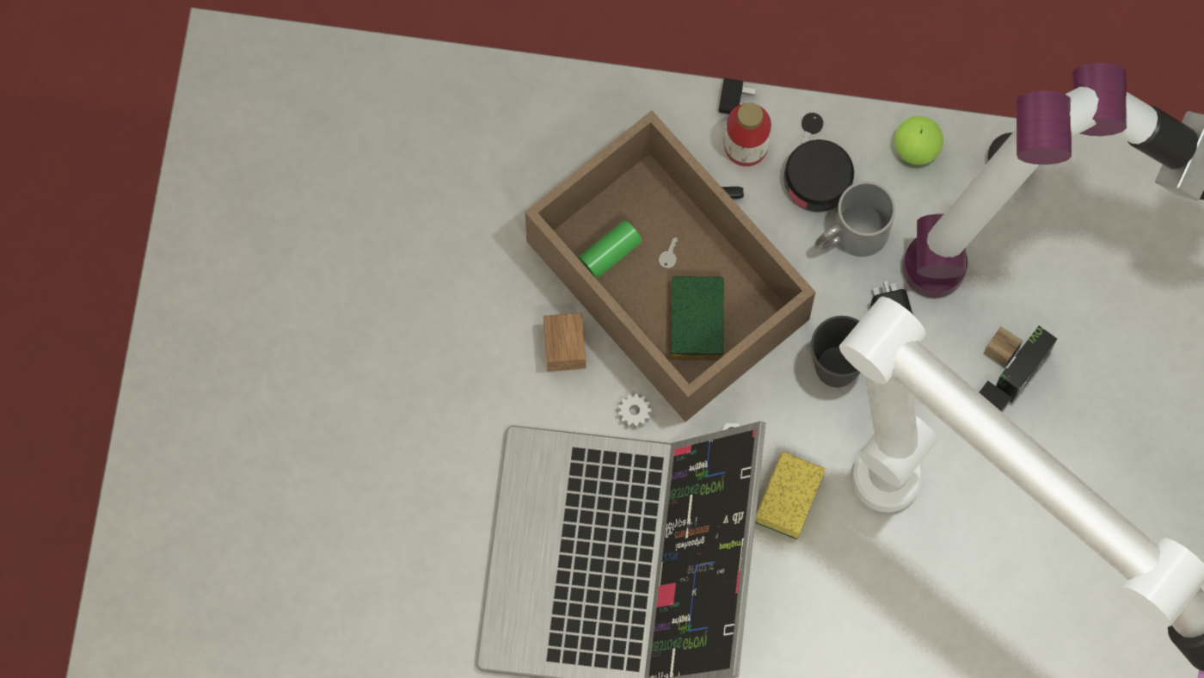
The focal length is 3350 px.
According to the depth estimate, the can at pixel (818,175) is 4.12 metres from the camera.
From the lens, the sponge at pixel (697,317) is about 4.07 metres away.
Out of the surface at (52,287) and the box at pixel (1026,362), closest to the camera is the box at pixel (1026,362).
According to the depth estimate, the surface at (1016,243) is 4.13 metres from the camera.
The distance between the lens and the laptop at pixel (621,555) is 4.01 metres.
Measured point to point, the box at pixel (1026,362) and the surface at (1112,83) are 0.49 metres apart.
